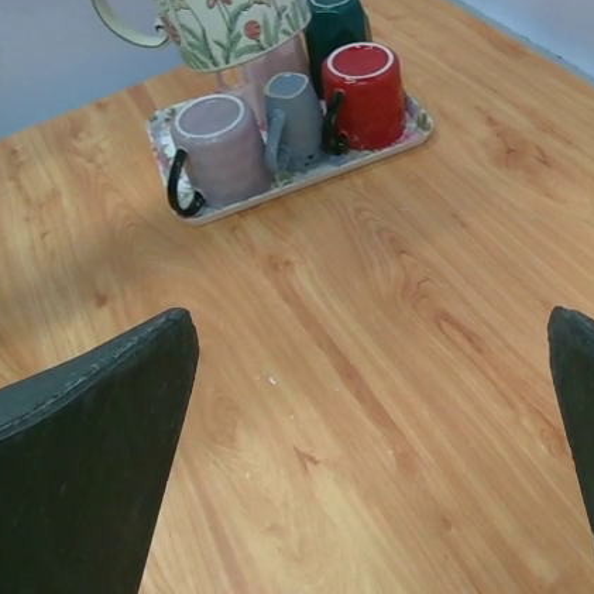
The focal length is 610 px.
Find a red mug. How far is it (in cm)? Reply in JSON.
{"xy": [360, 68], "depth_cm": 62.9}
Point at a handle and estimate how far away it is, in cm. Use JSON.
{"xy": [191, 212], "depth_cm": 61.9}
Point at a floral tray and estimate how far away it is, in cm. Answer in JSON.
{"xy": [289, 181], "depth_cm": 64.5}
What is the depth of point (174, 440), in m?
0.13
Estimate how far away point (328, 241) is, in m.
0.59
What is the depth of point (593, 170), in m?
0.62
